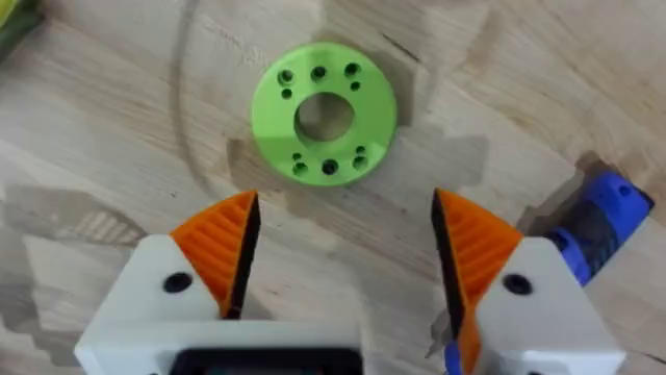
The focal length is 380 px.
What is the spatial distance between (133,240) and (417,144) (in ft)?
0.72

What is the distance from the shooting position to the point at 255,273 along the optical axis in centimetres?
30.3

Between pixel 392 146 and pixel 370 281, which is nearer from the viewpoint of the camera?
pixel 392 146

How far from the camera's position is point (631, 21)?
230 mm

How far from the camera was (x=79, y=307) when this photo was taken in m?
0.31

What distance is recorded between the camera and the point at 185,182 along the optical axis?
0.26 metres

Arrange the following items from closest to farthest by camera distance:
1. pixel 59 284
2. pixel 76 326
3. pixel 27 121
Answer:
1. pixel 27 121
2. pixel 59 284
3. pixel 76 326

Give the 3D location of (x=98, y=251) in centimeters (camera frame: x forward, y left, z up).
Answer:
(28.7, 18.0, -5.3)

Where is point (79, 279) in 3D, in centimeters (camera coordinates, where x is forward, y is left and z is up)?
(29.8, 20.2, -7.7)

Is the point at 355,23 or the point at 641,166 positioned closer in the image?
the point at 355,23

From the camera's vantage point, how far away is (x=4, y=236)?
10.89 inches

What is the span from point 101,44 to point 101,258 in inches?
6.32

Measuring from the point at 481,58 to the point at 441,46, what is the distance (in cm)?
2.7

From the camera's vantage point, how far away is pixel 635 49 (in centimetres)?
23.8

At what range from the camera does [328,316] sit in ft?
1.07

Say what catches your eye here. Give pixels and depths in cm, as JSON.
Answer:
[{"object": "disc", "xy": [324, 113], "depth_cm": 24.4}]

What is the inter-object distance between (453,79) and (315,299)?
0.664 feet

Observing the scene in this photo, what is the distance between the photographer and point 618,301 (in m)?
0.34
